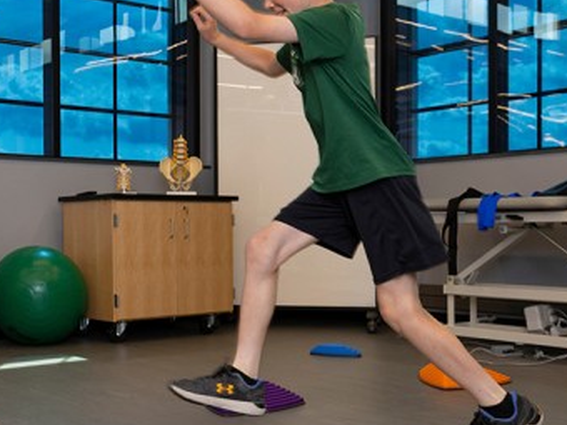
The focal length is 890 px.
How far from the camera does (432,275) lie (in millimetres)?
5804

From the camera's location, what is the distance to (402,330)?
212 cm

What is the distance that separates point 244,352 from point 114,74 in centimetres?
370

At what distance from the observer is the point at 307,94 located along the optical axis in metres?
2.19

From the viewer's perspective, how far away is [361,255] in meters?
5.68

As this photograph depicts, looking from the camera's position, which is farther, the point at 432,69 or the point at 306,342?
the point at 432,69

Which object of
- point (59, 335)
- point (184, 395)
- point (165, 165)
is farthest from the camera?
point (165, 165)

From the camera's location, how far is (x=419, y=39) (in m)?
5.99

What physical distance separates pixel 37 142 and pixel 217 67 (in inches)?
53.1

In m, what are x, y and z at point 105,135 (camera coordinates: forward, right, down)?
(5.62, -1.14, -0.49)

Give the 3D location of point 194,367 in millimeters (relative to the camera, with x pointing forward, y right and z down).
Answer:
(3996, -402, 693)

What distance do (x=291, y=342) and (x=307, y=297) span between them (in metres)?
0.88

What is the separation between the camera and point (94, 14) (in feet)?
18.3

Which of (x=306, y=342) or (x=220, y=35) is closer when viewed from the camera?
(x=220, y=35)

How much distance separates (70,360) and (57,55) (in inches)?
82.8

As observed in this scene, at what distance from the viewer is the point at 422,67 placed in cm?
597

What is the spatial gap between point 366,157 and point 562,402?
5.20ft

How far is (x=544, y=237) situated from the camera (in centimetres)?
524

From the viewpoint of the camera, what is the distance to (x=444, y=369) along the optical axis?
2.10m

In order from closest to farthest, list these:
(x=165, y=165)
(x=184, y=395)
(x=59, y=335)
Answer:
(x=184, y=395), (x=59, y=335), (x=165, y=165)

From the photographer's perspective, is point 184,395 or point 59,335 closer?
point 184,395

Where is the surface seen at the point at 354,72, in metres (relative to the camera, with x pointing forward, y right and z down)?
(2.14, 0.17, -0.33)

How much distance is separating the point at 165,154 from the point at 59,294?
5.48 ft
